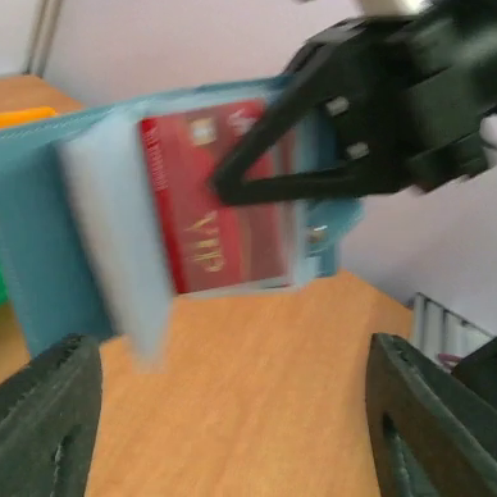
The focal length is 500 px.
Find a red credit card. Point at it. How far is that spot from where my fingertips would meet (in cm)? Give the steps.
Where the fingertips would meet: at (233, 363), depth ~ 9.5 cm
Red credit card: at (222, 246), depth ~ 22.9 cm
Ahead = object depth - fingertip depth = 22.9 - 9.5 = 13.4 cm
Right of the fingertips ~ -0.4 cm
Down from the fingertips ~ -0.6 cm
Total distance = sqrt(ahead**2 + right**2 + down**2) = sqrt(13.4**2 + (-0.4)**2 + (-0.6)**2) = 13.4 cm
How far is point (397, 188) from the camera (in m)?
0.21
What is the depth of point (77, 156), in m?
0.17
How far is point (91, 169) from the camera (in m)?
0.17
